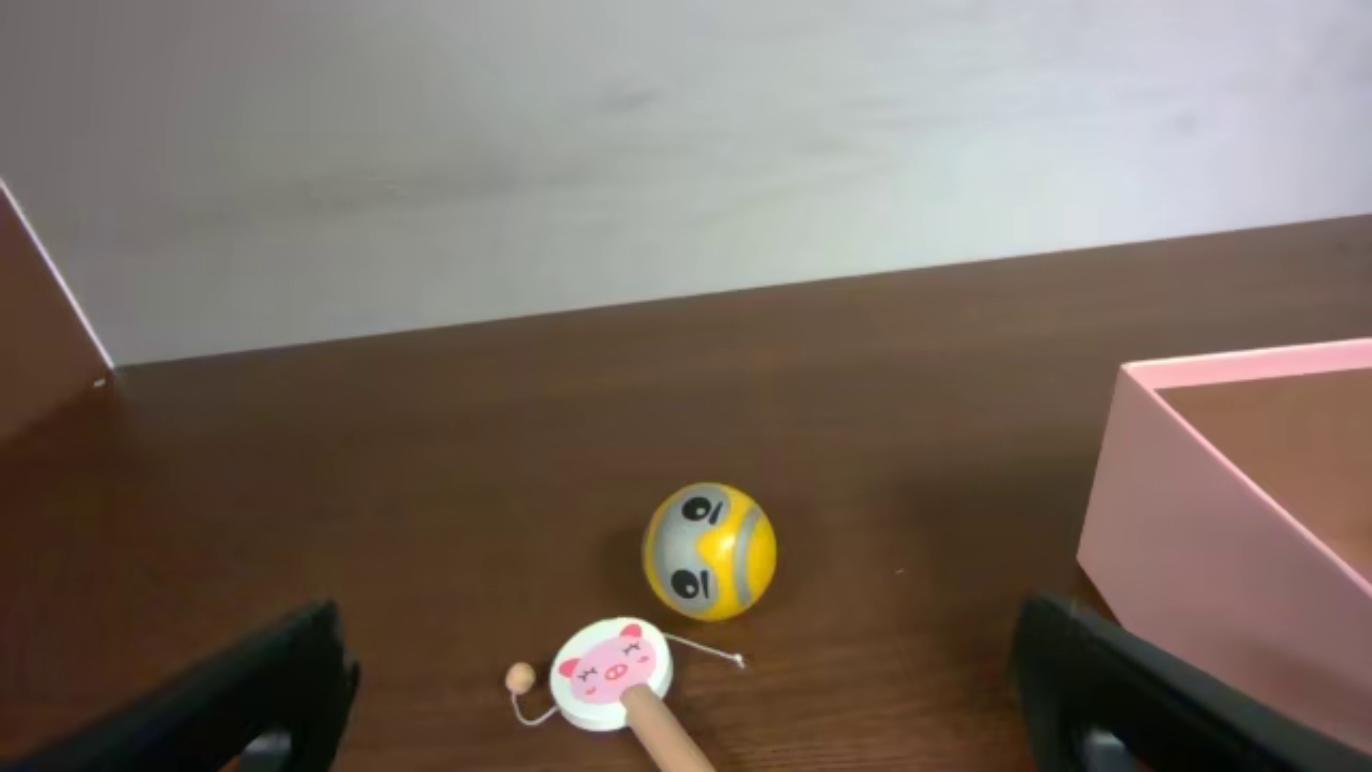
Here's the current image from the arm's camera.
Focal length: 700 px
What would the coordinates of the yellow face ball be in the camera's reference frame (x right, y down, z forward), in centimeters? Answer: 0.9, 6.0, 28.1
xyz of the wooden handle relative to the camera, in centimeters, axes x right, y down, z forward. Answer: -1.1, 12.7, 25.2
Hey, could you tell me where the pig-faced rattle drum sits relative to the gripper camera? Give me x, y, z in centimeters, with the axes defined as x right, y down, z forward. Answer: -3.2, 11.3, 28.4
